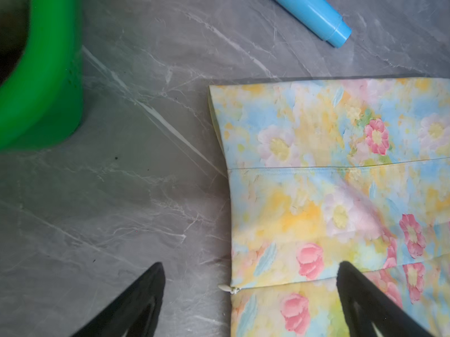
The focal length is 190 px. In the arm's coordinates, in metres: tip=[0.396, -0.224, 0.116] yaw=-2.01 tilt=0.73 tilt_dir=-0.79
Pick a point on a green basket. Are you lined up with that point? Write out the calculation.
Green basket: pixel (37, 102)
Going straight down, the gripper lands at: (221, 241)
Gap right in the image ≈ -0.100 m
Gap up in the image ≈ 0.077 m
Image right, in the arm's axes = (cos(yaw), sin(yaw)) = (cos(-2.01), sin(-2.01)) = (-0.425, -0.905)
Image up, in the arm's axes = (-sin(yaw), cos(yaw)) = (0.905, -0.425)
Move = gap right × image right + gap up × image up = -0.100 × (-0.425, -0.905) + 0.077 × (0.905, -0.425) = (0.112, 0.058) m
New position = tip + move = (0.396, -0.224) + (0.112, 0.058) = (0.508, -0.166) m
Length of the move = √(0.112² + 0.058²) = 0.126 m
Lined up (within 0.02 m)? 0.126 ≥ 0.02, so no
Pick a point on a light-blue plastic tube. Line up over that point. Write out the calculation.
Light-blue plastic tube: pixel (314, 13)
Going straight down, the gripper lands at: (221, 241)
Gap right in the image ≈ 0.106 m
Gap up in the image ≈ 0.255 m
Image right, in the arm's axes = (cos(yaw), sin(yaw)) = (cos(-2.01), sin(-2.01)) = (-0.425, -0.905)
Image up, in the arm's axes = (-sin(yaw), cos(yaw)) = (0.905, -0.425)
Move = gap right × image right + gap up × image up = 0.106 × (-0.425, -0.905) + 0.255 × (0.905, -0.425) = (0.186, -0.204) m
New position = tip + move = (0.396, -0.224) + (0.186, -0.204) = (0.582, -0.428) m
Length of the move = √(0.186² + (-0.204)²) = 0.276 m
Lined up to begin with (within 0.02 m)? 0.276 ≥ 0.02, so no
